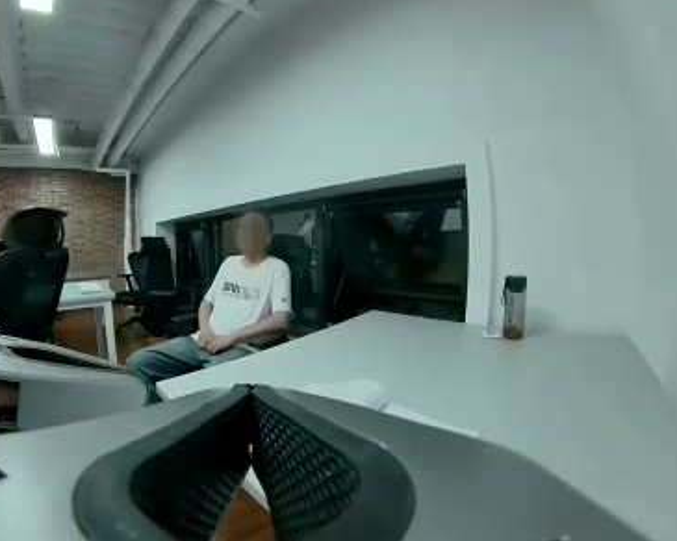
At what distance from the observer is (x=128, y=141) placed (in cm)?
241.9

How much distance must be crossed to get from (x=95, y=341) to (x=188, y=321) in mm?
1852

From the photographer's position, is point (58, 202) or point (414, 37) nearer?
point (414, 37)

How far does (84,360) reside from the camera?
123mm

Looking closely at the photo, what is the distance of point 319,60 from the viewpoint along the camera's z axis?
4.537 feet

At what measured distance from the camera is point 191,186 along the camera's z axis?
2317mm

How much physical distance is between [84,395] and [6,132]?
4.729 m

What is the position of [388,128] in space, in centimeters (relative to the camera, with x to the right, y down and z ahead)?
(25.5, -63.8, 123.5)

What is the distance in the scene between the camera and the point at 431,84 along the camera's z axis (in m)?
1.093

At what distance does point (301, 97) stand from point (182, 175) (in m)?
1.659

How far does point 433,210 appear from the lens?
4.812ft

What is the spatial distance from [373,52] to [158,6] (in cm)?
169.1

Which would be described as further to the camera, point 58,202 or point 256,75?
point 58,202

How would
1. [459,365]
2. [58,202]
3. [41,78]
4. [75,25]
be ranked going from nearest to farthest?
[459,365] → [75,25] → [41,78] → [58,202]

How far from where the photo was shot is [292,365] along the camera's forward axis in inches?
28.33

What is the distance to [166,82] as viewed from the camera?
161.1 cm

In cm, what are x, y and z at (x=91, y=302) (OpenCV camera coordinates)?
(-143.4, 22.9, 123.8)

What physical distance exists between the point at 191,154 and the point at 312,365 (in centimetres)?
245.5

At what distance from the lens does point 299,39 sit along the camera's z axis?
1434mm

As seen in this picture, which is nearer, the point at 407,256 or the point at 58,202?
the point at 407,256

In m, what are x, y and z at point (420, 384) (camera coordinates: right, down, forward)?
(0.191, 0.254, 0.637)

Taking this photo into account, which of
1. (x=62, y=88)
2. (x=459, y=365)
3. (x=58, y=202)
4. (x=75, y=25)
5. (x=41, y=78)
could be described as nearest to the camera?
(x=459, y=365)

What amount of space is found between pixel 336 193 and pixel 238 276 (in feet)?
2.509
